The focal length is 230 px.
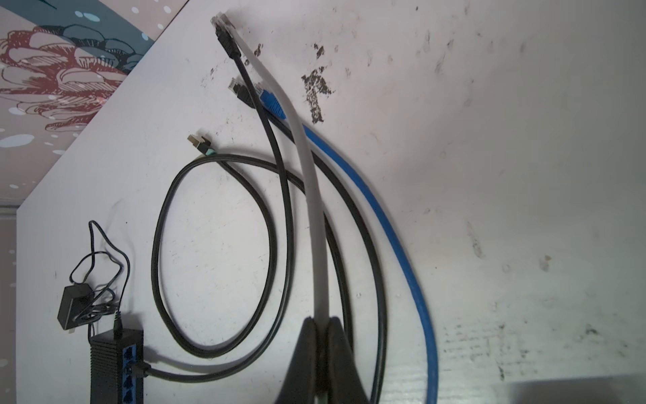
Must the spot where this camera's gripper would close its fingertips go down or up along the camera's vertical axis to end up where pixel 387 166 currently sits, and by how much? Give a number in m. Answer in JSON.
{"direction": "up", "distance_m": 0.072}

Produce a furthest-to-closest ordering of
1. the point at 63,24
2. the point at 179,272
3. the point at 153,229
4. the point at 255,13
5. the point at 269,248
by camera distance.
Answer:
1. the point at 63,24
2. the point at 153,229
3. the point at 179,272
4. the point at 255,13
5. the point at 269,248

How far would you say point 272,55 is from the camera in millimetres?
224

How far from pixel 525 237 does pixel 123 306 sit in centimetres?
44.6

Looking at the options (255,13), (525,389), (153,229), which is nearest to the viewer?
(525,389)

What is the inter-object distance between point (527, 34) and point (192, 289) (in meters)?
0.343

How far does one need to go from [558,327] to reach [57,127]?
76.0cm

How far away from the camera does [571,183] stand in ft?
0.399

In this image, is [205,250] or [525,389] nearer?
[525,389]

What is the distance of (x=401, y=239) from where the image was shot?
15.8cm

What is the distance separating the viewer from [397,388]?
0.152 m

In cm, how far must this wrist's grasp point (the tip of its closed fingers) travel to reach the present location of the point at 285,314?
11.4

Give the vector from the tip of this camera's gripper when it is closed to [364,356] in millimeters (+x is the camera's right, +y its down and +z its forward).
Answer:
(32, 55, 68)

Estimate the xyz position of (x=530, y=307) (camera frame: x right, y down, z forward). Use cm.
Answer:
(11.6, 5.7, 12.5)

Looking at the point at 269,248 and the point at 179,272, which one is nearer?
the point at 269,248

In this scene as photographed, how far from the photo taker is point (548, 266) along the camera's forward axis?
4.85 inches

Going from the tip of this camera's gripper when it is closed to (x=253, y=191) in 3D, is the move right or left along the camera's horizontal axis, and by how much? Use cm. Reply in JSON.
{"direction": "left", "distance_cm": 6.3}

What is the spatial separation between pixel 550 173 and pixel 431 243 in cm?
7.2

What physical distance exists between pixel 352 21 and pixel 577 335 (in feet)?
0.790

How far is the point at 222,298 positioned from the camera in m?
0.229

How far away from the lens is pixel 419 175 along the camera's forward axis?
0.512 ft

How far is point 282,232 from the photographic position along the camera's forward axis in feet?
0.666

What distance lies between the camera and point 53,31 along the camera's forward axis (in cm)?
32.3

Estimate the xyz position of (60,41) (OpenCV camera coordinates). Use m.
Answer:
(-0.387, -0.218, 0.335)

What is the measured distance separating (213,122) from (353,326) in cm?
24.0

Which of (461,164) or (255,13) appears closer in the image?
(461,164)

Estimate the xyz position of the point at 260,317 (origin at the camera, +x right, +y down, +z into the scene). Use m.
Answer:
(-0.056, 0.102, 0.206)
